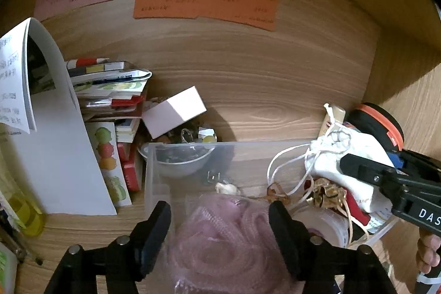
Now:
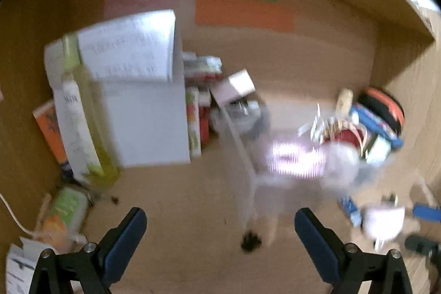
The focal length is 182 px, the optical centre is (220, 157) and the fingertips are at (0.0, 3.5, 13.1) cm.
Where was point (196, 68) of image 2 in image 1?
[112, 92]
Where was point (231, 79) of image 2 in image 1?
[172, 101]
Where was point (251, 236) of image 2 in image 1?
out of view
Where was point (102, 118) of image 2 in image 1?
[14, 160]
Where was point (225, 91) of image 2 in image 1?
[162, 118]
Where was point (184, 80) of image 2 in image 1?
[82, 115]
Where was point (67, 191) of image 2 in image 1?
out of view
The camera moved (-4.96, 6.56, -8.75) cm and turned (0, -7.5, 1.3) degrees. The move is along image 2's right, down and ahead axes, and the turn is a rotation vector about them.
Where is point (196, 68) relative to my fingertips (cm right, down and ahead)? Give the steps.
Same point in image 1: (112, 92)
Lens distortion: too large to triangulate
Estimated depth ≈ 22.9 cm
Right of the camera ≈ -3.3 cm
Down from the camera ≈ -12.3 cm
Offset = (right, down, depth) − fingertips = (-3.3, -12.3, 22.9) − (0.0, 3.5, 13.1) = (-3.3, -15.8, 9.8) cm
If I closed now, would that point be between the fingertips? no
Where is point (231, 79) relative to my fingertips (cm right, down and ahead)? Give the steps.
Same point in image 1: (172, 101)
Lens distortion: too large to triangulate
Estimated depth ≈ 28.4 cm
Right of the camera ≈ 1.9 cm
Down from the camera ≈ -13.1 cm
Offset = (right, down, depth) − fingertips = (1.9, -13.1, 28.4) − (0.0, 3.5, 13.1) = (1.9, -16.6, 15.3) cm
If I closed now, would that point be between the fingertips? no
